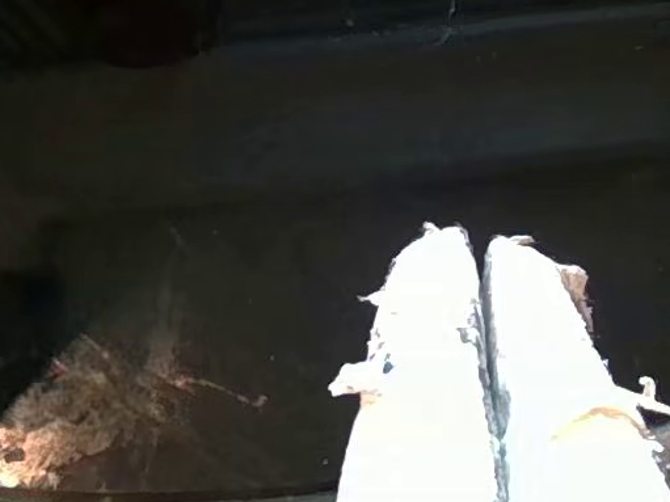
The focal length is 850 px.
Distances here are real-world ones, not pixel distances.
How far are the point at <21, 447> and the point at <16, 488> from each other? 1.1 cm.
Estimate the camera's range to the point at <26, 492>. 21.3 cm.
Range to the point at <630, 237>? 21.0 cm.
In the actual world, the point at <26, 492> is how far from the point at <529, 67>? 17.1 cm.
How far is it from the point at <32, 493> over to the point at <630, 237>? 16.4 cm.
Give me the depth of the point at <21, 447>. 21.8 cm.
